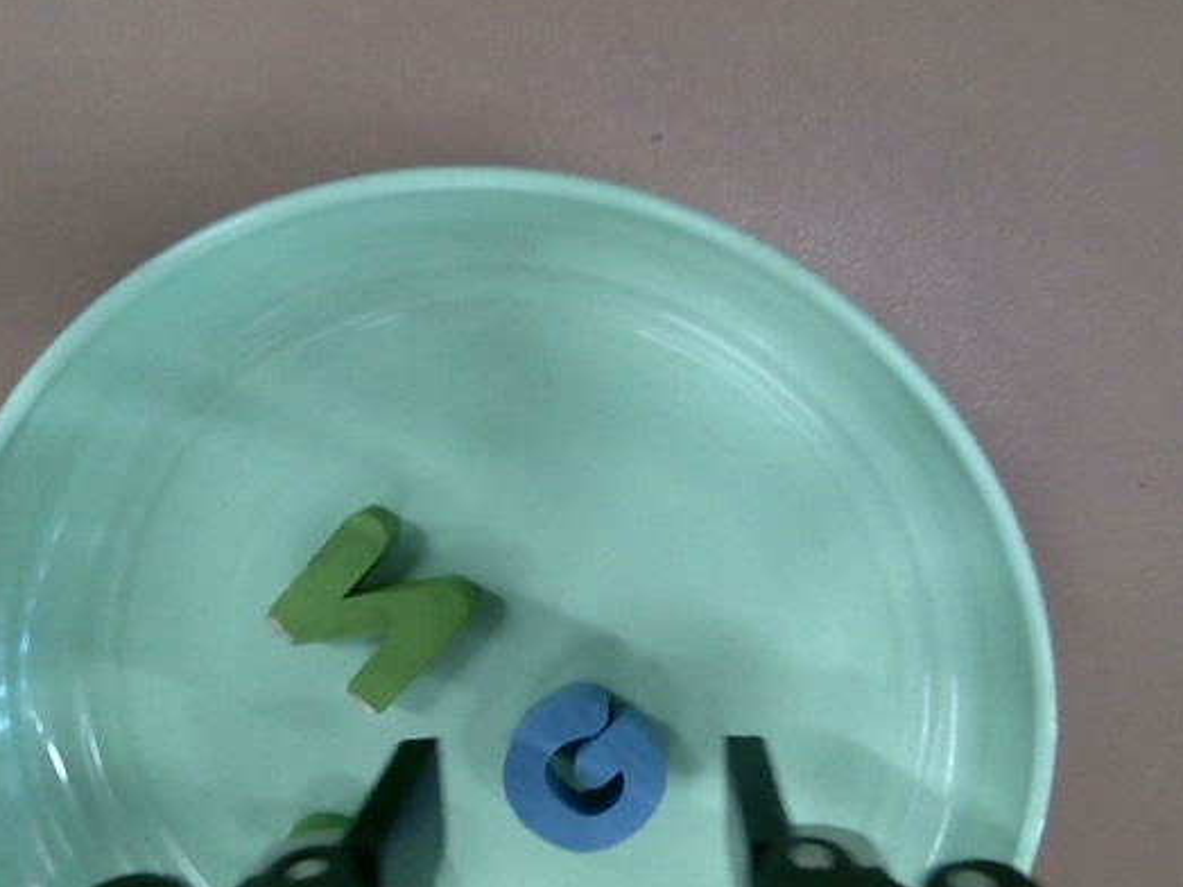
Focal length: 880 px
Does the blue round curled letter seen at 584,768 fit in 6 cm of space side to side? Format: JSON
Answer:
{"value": true}
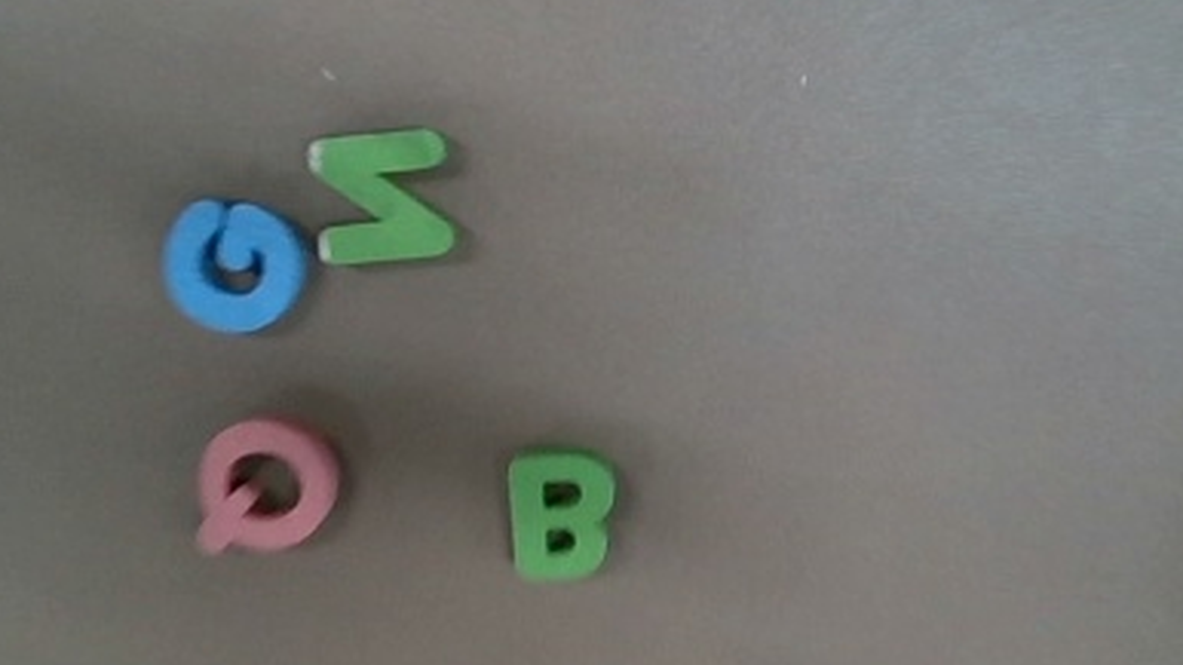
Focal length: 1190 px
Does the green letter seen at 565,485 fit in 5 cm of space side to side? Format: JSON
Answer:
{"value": true}
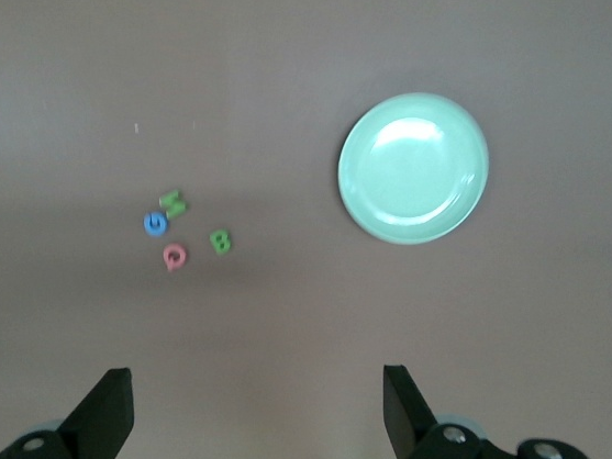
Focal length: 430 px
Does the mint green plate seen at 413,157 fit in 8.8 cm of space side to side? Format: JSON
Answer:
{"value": false}
